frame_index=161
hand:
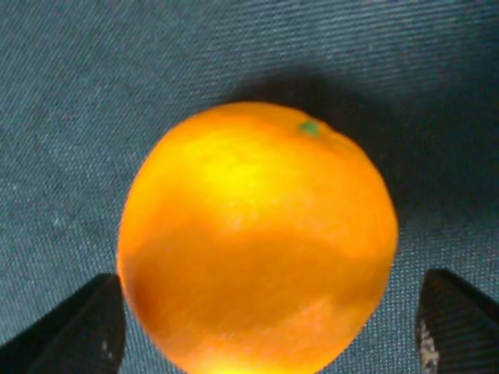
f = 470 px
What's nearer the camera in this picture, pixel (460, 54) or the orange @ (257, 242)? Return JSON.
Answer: {"answer": "orange @ (257, 242)"}
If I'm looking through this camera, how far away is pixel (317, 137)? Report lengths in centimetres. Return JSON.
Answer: {"answer_cm": 12.5}
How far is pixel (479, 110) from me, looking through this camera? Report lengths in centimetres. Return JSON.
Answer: {"answer_cm": 16.4}
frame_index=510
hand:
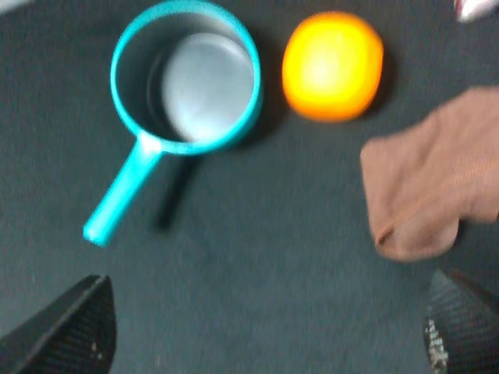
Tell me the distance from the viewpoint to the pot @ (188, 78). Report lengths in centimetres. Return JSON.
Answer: {"answer_cm": 41.3}
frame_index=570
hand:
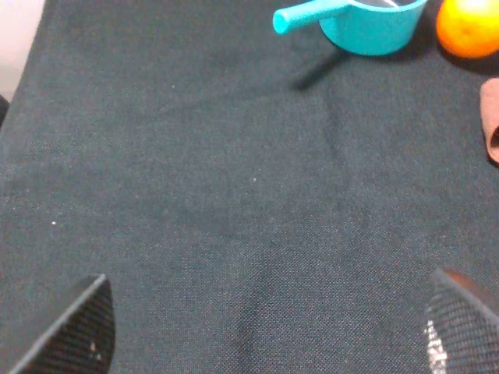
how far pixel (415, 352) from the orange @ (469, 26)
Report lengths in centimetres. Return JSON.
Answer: {"answer_cm": 30.6}
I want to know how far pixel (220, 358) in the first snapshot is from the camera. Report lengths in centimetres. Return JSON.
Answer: {"answer_cm": 11.8}
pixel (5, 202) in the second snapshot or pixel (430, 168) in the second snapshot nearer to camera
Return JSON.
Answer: {"answer": "pixel (430, 168) in the second snapshot"}
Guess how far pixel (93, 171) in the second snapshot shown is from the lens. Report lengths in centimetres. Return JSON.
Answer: {"answer_cm": 42.2}
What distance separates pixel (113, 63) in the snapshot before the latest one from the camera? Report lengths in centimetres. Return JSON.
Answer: {"answer_cm": 37.2}
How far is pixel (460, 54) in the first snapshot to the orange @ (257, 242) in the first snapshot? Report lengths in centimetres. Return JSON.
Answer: {"answer_cm": 9.8}
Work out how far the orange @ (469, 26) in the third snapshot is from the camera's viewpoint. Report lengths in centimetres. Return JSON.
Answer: {"answer_cm": 45.4}
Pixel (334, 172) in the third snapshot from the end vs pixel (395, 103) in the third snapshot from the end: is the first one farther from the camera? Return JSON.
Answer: {"answer": false}
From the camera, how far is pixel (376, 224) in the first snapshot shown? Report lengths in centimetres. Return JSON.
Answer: {"answer_cm": 12.3}
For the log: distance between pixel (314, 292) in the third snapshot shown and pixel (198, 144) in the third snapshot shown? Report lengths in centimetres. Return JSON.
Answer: {"answer_cm": 17.2}
